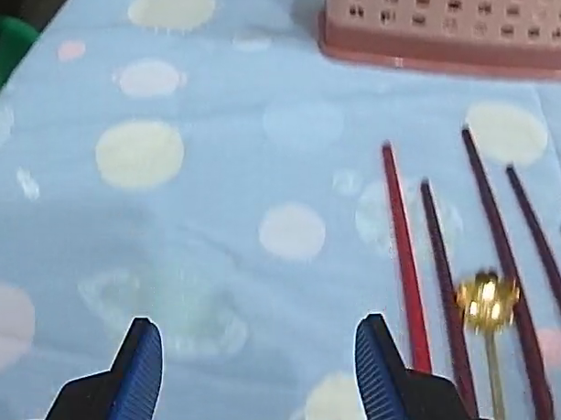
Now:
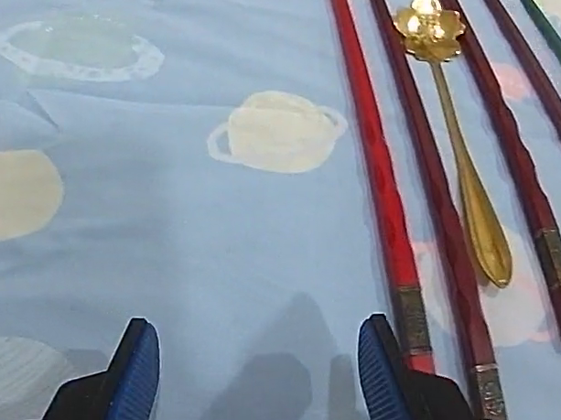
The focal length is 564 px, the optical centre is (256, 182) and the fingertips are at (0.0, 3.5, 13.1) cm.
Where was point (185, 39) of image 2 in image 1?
[266, 310]
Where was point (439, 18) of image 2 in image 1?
[498, 296]
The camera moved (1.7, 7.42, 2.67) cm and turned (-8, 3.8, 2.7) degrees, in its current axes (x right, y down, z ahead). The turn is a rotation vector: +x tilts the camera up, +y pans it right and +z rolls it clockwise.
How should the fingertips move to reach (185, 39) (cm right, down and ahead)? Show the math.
Same point in image 1: (266, 310)
Lens distortion: small
Corrected for the turn = (266, 310) rotated by (8, -3.8, -2.7) degrees = (233, 230)
Parallax in y = 230 - 39 = 191 px
Pixels from centre = 230 - 182 = 48 px
Depth = (focal length · move down - pixels from centre · move ahead) / parallax = (564 · 7.42 - 48 · 2.67) / 191 = (4184.88 - 128.16) / 191 = 4056.72 / 191 = 21.2 cm
Right of the camera = (x - centre x) · depth / focal length = (185 - 256) · 21.2 / 564 = -2.7 cm
Down from the camera = (y - centre y) · depth / focal length = (39 - 182) · 21.2 / 564 = -5.4 cm
Offset = (right, down, depth) - fingertips = (-2.7, -5.4, 21.2) - (0.0, 3.5, 13.1) = (-2.7, -8.9, 8.1) cm
Would the fingertips close on that exact spot? no
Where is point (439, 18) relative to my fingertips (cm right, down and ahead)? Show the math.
Same point in image 1: (498, 296)
Lens distortion: too large to triangulate
Estimated depth ≈ 20.5 cm
Right of the camera ≈ 7.1 cm
Down from the camera ≈ -6.4 cm
Offset = (right, down, depth) - fingertips = (7.1, -6.4, 20.5) - (0.0, 3.5, 13.1) = (7.1, -9.9, 7.4) cm
Would the fingertips close on that exact spot? no
